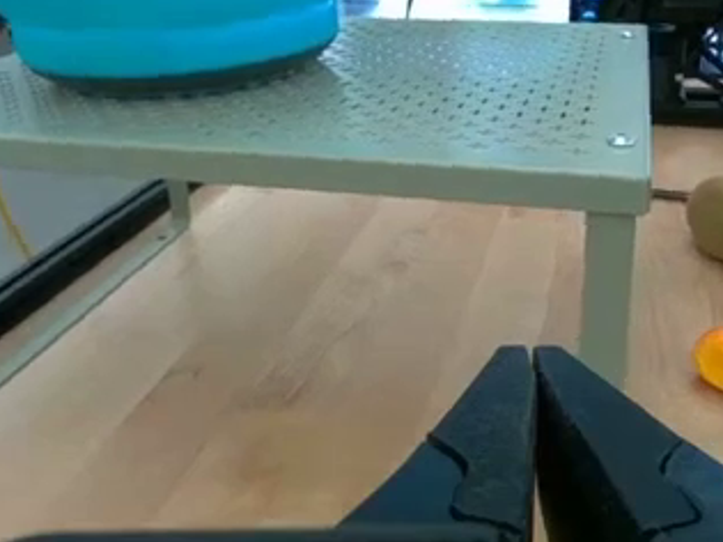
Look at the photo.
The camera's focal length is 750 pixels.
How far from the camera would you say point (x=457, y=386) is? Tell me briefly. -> Looks like 368 mm.
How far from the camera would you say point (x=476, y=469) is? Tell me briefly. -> Looks like 68 mm.
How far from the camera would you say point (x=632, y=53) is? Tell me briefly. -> Looks like 324 mm.
